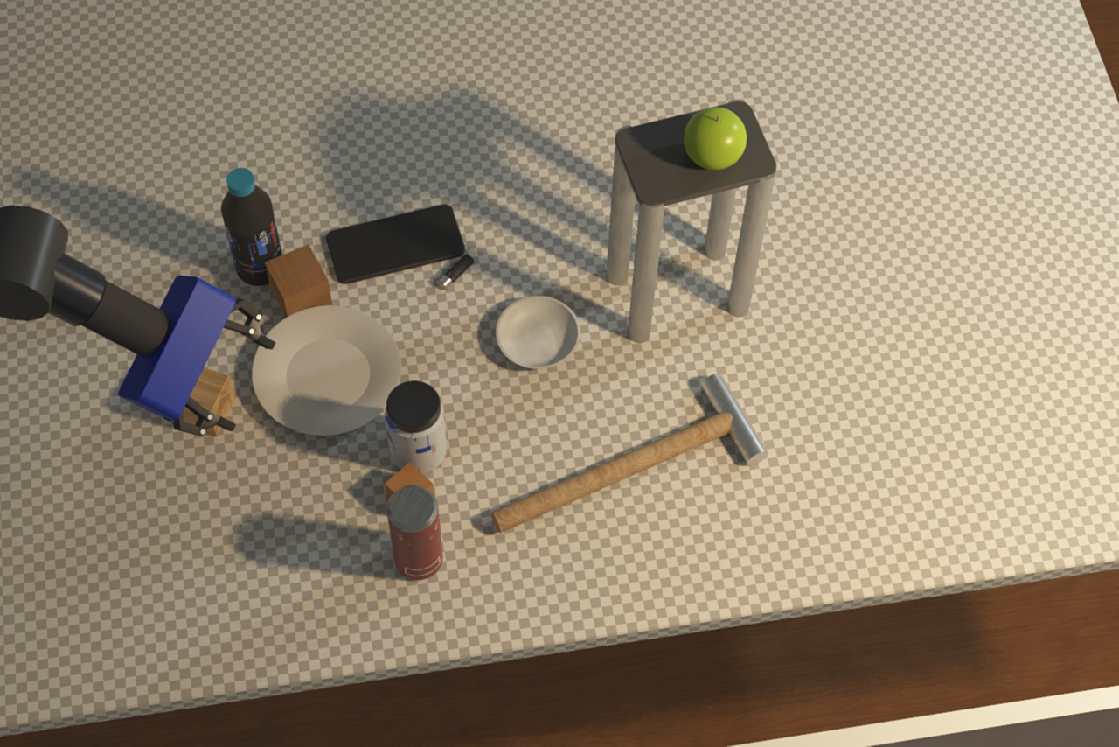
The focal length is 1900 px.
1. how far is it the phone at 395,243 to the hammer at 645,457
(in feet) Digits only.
1.3
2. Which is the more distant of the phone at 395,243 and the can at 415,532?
phone
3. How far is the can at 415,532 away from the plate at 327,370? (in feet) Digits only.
1.0
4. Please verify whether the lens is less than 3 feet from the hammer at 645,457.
no
